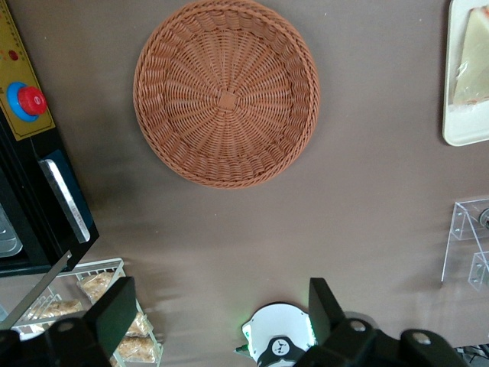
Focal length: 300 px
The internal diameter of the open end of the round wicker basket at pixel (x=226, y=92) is 27.4 cm.
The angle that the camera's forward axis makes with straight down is 26 deg.
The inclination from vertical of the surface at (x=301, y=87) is 27 deg.
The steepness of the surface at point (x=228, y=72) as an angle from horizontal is 2 deg.
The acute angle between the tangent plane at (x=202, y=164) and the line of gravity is 36 deg.
